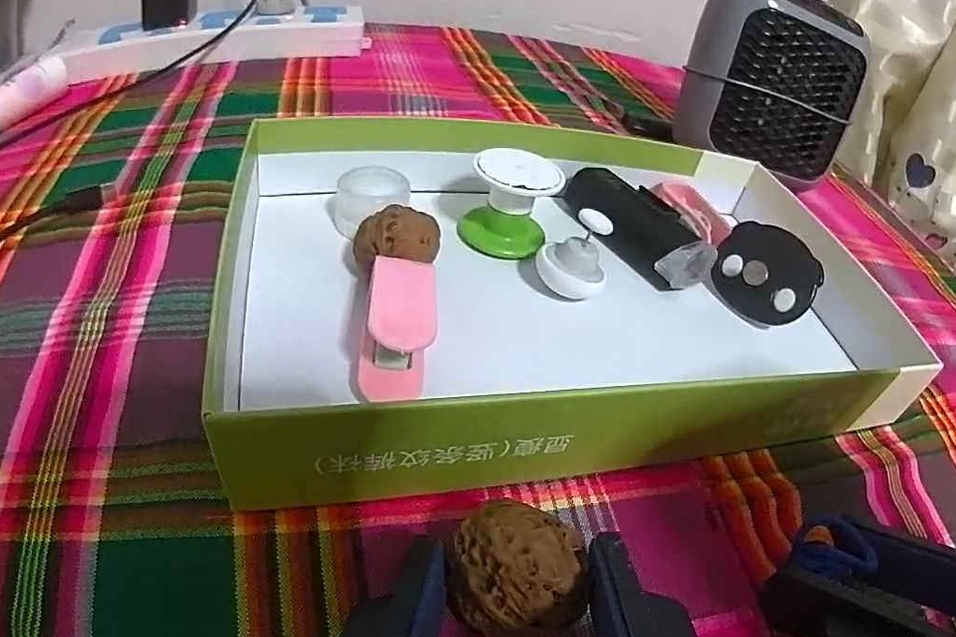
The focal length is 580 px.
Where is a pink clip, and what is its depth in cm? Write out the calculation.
Position in the image: (403, 288)
Edge pixels: (365, 327), (435, 336)
Size in the image = sqrt((435 - 365)**2 + (336 - 327)**2) = 71 px
Physical size ~ 1.7 cm
Distance = focal length * physical size / size in the image = 580 * 1.7 / 71 = 13.9 cm
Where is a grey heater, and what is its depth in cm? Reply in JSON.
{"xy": [778, 65], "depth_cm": 26.3}
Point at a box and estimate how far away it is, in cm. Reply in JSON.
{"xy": [283, 440], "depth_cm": 10.7}
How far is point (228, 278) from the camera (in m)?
0.134
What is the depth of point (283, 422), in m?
0.103
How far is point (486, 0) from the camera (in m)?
0.477
